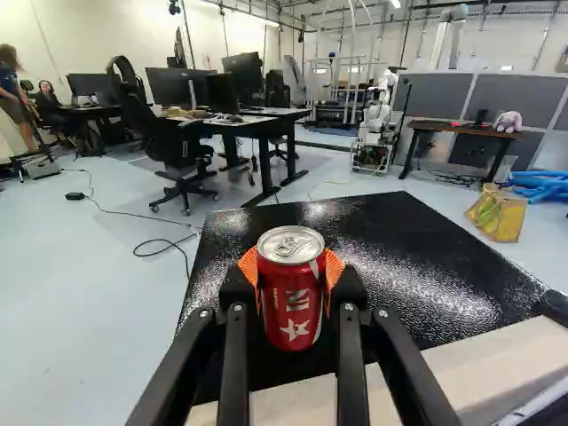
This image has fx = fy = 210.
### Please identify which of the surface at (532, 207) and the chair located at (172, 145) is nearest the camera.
chair located at (172, 145)

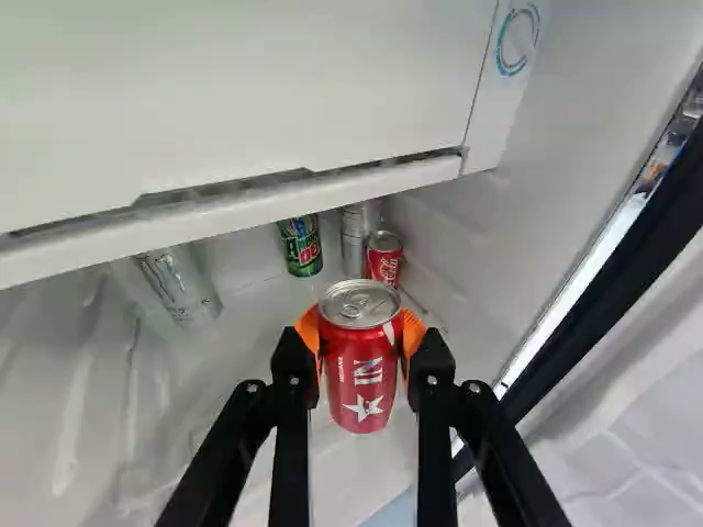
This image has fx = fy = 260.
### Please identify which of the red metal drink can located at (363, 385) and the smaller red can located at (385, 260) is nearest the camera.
red metal drink can

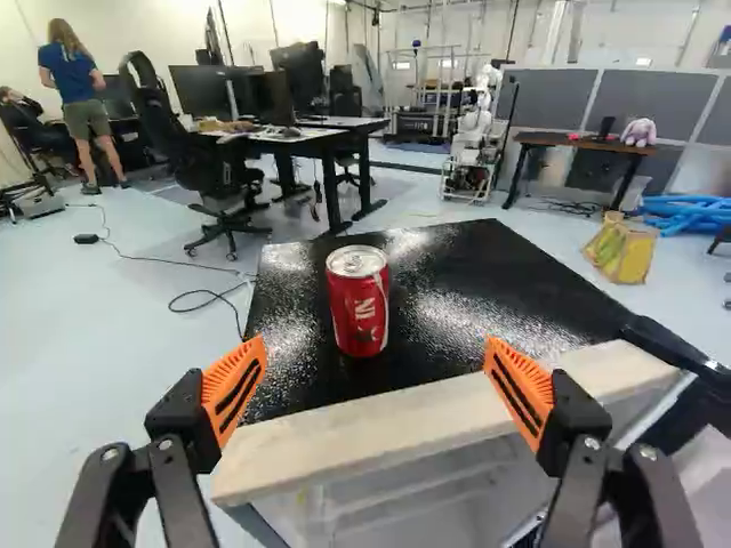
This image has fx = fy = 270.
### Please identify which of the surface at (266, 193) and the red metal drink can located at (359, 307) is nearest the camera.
red metal drink can located at (359, 307)

